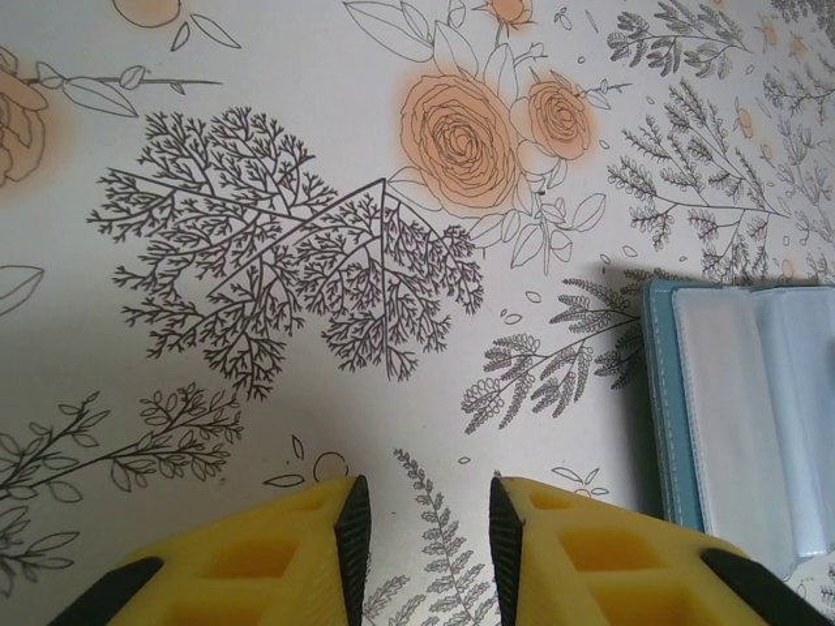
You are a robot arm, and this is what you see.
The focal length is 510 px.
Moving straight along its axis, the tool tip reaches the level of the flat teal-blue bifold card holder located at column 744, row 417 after 7 cm.
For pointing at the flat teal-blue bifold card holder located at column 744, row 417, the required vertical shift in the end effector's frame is down.
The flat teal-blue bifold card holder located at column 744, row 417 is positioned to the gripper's right.
